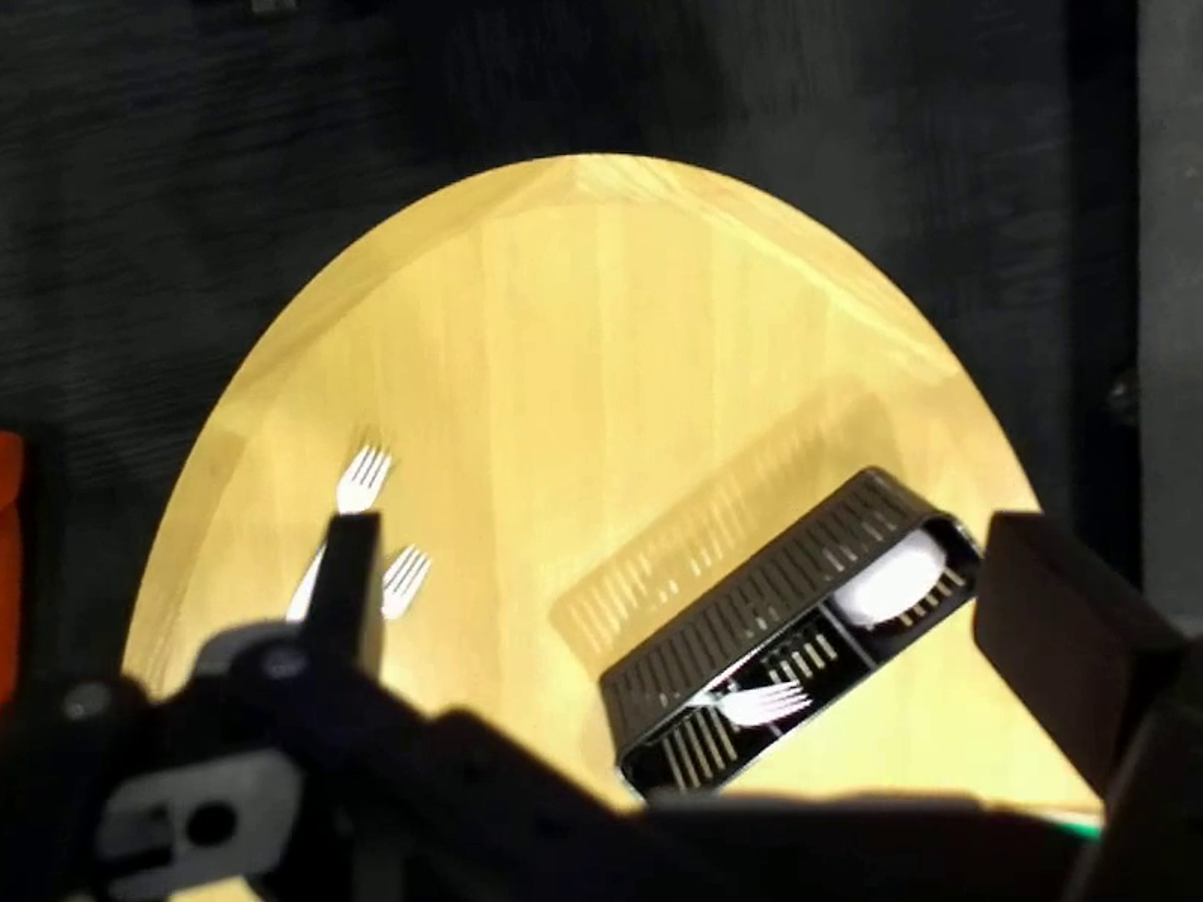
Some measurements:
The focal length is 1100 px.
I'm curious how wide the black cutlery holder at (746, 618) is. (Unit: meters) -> 0.108
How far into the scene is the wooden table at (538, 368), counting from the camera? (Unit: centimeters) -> 74.6
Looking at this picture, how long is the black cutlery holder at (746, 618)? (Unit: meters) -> 0.274
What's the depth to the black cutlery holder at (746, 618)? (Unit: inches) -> 28.4
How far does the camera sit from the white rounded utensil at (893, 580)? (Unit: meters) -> 0.704
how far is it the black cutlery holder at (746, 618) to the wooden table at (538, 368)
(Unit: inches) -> 8.4
